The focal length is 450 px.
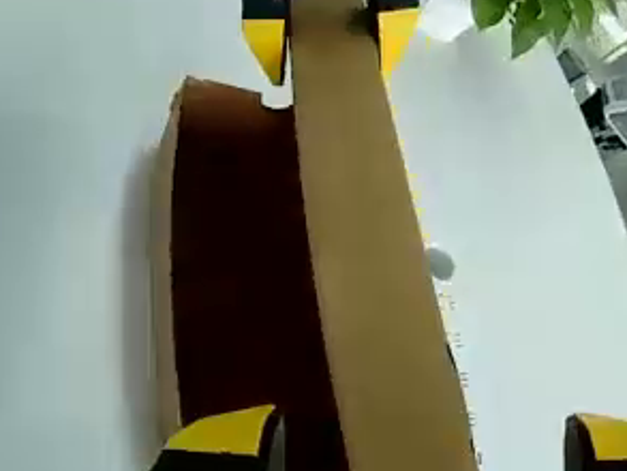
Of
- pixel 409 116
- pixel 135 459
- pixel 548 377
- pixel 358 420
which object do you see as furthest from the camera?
pixel 409 116

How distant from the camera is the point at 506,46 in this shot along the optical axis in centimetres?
87.0

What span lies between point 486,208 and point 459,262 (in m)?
0.116

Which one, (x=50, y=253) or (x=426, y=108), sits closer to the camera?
(x=50, y=253)

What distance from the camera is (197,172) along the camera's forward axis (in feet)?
0.940

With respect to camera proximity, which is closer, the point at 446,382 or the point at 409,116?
the point at 446,382

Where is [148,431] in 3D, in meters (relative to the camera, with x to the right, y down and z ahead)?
(-0.120, 0.135, 0.282)

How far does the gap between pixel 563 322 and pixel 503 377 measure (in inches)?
6.70

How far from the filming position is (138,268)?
32.9 cm

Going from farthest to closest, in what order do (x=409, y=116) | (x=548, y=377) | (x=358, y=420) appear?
(x=409, y=116), (x=548, y=377), (x=358, y=420)

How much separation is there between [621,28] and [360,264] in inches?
220.86

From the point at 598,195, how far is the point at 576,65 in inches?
125.34

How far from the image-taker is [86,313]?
0.296 meters

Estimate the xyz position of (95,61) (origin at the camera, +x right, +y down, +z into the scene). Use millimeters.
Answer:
(-217, -160, 375)

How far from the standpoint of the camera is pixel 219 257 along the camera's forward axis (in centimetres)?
27.0

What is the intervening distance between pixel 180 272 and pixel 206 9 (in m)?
0.357

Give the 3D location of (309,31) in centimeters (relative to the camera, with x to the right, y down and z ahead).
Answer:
(-0.5, -10.1, 20.9)

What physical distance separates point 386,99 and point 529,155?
61.3cm

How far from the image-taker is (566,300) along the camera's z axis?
0.579 meters

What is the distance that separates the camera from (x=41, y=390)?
0.842 ft

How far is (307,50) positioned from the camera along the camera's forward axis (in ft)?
0.669

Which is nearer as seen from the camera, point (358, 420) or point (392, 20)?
point (358, 420)

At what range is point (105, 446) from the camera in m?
0.263
